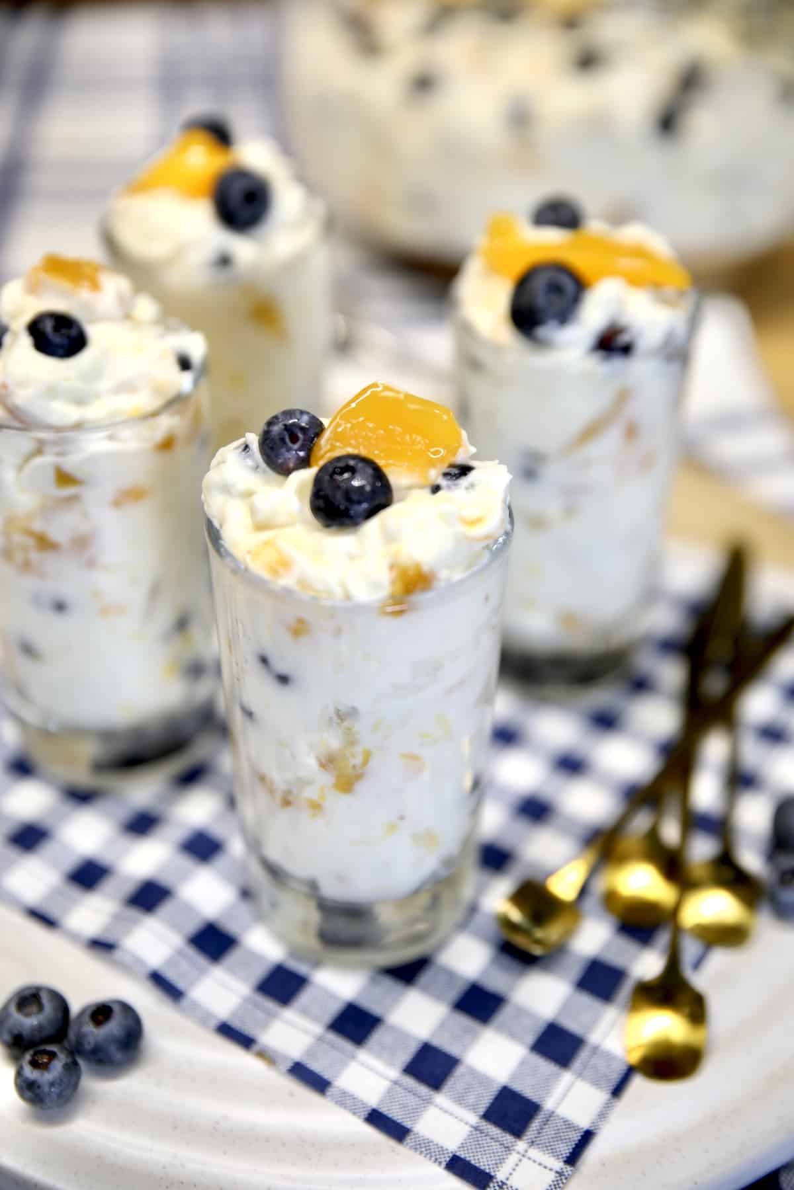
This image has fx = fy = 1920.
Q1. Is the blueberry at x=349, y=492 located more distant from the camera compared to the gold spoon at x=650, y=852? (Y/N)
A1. N

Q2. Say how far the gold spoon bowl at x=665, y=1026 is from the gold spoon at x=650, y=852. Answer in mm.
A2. 43 mm

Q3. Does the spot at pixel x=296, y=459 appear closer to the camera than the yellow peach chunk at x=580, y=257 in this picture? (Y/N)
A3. Y

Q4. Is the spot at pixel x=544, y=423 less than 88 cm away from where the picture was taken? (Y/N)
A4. Y

